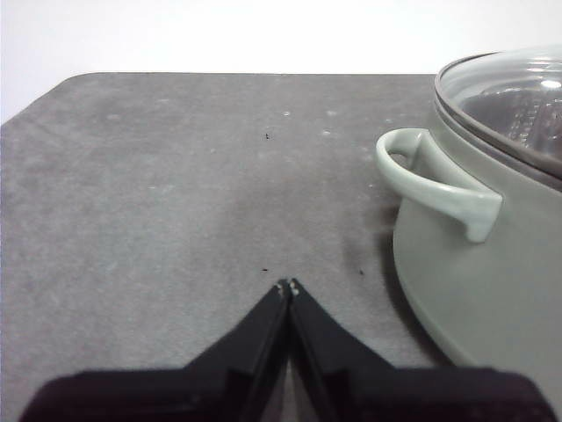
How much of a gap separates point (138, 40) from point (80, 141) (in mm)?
306

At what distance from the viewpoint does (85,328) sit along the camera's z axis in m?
0.26

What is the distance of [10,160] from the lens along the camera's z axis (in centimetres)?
43.9

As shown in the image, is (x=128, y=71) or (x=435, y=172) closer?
(x=435, y=172)

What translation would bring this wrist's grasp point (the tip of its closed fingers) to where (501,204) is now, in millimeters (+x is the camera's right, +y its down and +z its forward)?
(90, -30, 35)

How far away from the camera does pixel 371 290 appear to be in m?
0.29

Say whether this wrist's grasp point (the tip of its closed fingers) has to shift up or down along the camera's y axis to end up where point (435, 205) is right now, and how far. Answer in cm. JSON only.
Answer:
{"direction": "up", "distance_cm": 3.0}

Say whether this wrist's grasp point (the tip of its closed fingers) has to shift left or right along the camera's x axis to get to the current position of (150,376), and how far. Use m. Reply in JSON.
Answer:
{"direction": "left", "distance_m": 0.019}

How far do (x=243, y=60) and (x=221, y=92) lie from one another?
0.401 feet

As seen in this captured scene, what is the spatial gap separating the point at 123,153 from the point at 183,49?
1.100ft

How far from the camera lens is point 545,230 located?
153mm

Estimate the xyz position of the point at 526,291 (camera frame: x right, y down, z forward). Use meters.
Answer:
(0.099, 0.033, 0.166)

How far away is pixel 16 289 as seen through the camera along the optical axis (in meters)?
0.28

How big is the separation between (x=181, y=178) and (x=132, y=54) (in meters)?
0.42

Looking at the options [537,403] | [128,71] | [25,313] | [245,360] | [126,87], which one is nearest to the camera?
[537,403]

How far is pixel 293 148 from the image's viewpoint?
0.48 m

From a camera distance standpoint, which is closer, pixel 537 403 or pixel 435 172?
pixel 537 403

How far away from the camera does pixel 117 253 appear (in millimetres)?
316

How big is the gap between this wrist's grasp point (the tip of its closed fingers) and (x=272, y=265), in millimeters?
176

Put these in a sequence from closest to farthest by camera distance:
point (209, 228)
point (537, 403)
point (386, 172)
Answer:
point (537, 403) < point (386, 172) < point (209, 228)

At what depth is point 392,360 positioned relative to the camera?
0.24m

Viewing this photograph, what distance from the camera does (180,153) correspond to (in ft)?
1.51

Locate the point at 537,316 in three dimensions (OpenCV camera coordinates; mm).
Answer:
(102, 43, 164)

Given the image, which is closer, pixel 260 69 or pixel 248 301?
pixel 248 301

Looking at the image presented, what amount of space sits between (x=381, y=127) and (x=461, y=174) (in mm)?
367

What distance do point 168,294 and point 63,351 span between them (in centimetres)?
6.9

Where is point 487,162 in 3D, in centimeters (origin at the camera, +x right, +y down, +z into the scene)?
(8.6, -2.1, 17.2)
